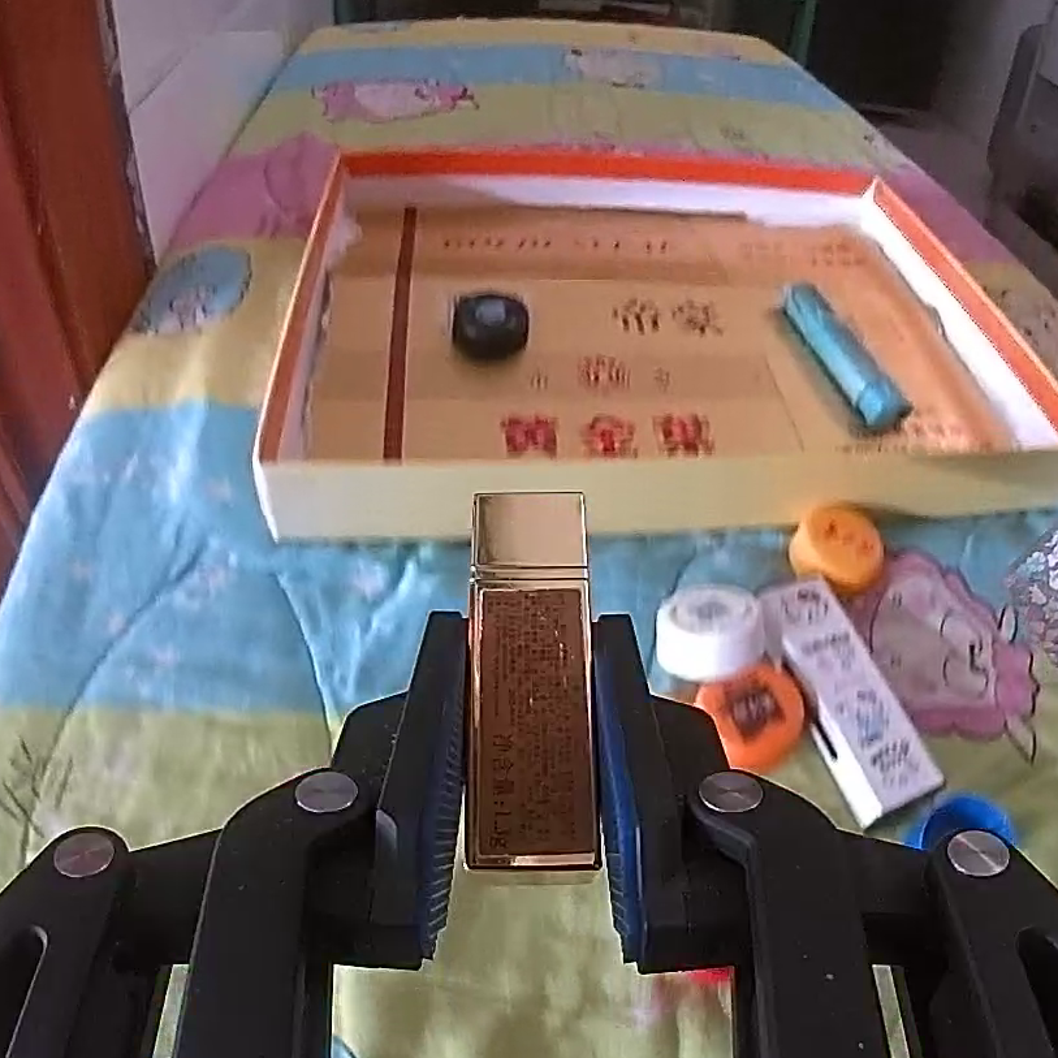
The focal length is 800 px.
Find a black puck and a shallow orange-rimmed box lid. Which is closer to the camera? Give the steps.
Black puck: pixel (487, 323), depth ≈ 30.4 cm
Shallow orange-rimmed box lid: pixel (341, 505), depth ≈ 23.2 cm
Comparison: 23.2 < 30.4
Answer: shallow orange-rimmed box lid
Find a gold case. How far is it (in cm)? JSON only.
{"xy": [529, 681], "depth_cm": 11.2}
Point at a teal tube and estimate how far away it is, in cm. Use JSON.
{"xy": [843, 359], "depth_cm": 31.2}
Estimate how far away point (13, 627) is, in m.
0.207
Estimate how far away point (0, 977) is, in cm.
4.7
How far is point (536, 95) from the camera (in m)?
0.575
